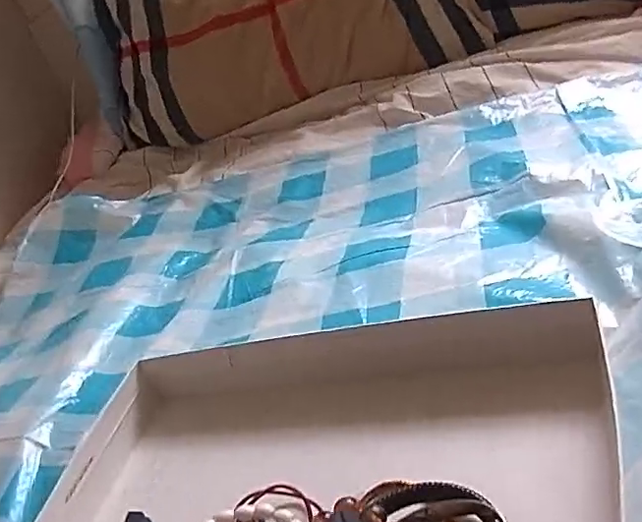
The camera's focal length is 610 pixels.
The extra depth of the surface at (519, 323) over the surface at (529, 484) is 54 millimeters.
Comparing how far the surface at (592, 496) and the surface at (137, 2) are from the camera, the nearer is the surface at (592, 496).
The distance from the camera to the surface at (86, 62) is 1017 millimeters.
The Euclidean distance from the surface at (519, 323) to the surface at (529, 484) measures 84 millimeters.
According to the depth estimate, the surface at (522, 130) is 600 millimeters from the camera.
